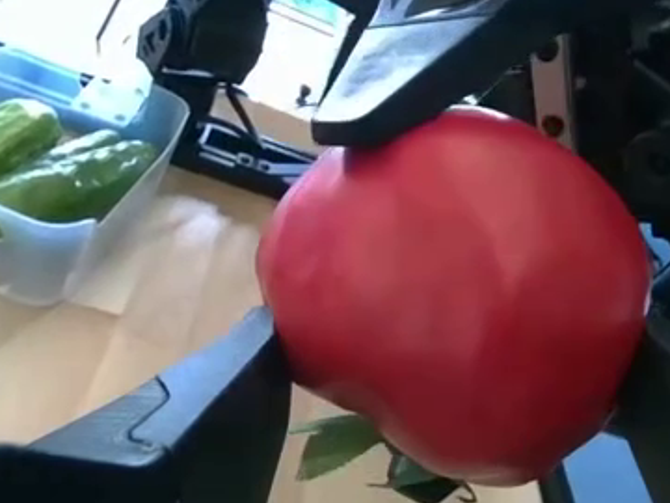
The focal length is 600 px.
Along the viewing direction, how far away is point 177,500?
Its depth is about 67mm.
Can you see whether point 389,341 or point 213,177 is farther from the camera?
Point 213,177 is further away.
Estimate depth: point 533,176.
About 87mm.
